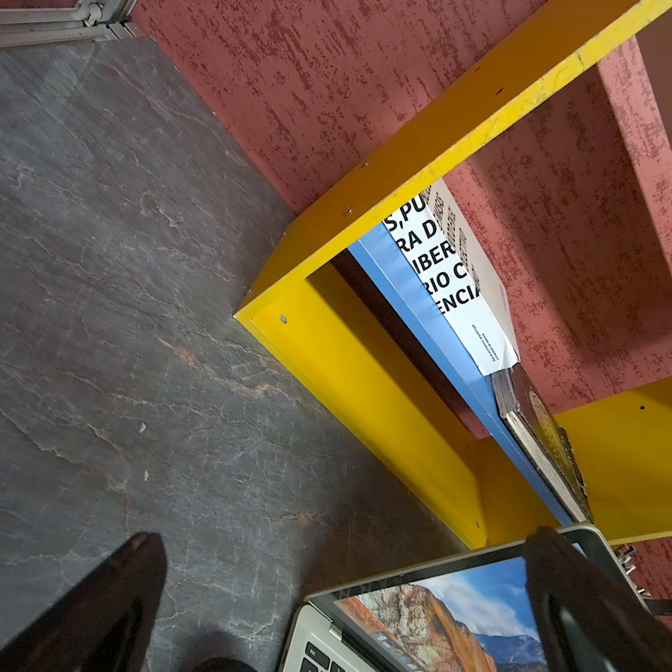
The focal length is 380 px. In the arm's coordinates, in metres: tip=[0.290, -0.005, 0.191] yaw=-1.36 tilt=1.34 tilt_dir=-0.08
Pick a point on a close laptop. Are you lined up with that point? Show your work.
Close laptop: at (446, 614)
Where the gripper would land if it went straight down: (49, 621)
Gap right in the image ≈ 0.198 m
Gap up in the image ≈ 0.013 m
Image right, in the arm's axes = (cos(yaw), sin(yaw)) = (cos(-1.36), sin(-1.36)) = (0.209, -0.978)
Image up, in the arm's axes = (-sin(yaw), cos(yaw)) = (0.978, 0.209)
Move = gap right × image right + gap up × image up = 0.198 × (0.209, -0.978) + 0.013 × (0.978, 0.209) = (0.054, -0.191) m
Goal = tip + move = (0.290, -0.005) + (0.054, -0.191) = (0.344, -0.196) m
Length of the move = √(0.054² + (-0.191)²) = 0.198 m
Lined up (within 0.02 m)? 0.198 ≥ 0.02, so no
